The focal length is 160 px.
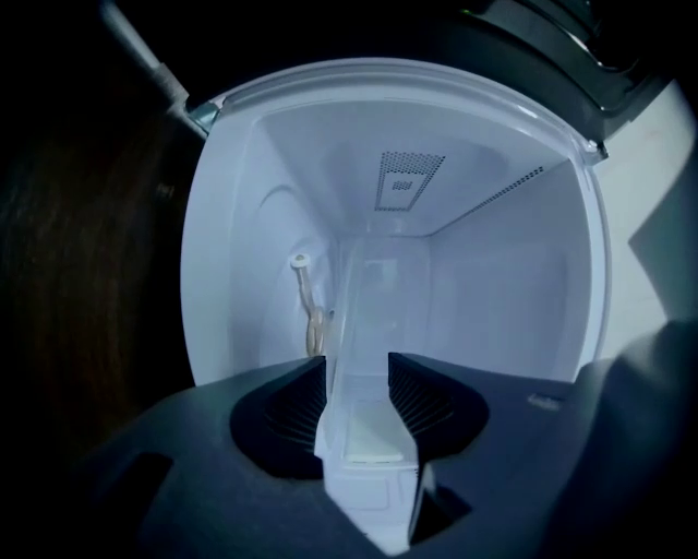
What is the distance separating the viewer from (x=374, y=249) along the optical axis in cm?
30.4

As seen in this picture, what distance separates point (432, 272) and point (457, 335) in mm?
121

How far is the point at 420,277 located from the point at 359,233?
0.140 meters

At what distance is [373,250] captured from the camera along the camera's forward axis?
30.4cm

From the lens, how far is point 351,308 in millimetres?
300

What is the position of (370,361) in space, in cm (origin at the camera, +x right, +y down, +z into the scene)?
(3.3, 16.2, 29.2)

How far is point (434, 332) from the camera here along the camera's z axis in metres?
0.268

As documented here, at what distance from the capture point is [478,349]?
0.166 m

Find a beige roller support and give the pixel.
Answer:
(313, 322)

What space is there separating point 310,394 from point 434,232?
0.297 metres

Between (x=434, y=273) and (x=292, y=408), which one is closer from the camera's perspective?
(x=292, y=408)

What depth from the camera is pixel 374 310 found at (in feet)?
0.983

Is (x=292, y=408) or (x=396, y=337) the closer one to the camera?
(x=292, y=408)

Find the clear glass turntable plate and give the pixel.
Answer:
(341, 318)

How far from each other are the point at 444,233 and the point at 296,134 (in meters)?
0.261

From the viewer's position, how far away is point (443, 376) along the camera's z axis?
55 millimetres

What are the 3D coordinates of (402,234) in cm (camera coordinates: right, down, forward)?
(9.1, -7.8, 28.8)

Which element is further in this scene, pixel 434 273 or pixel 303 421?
pixel 434 273

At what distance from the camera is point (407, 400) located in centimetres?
7.2
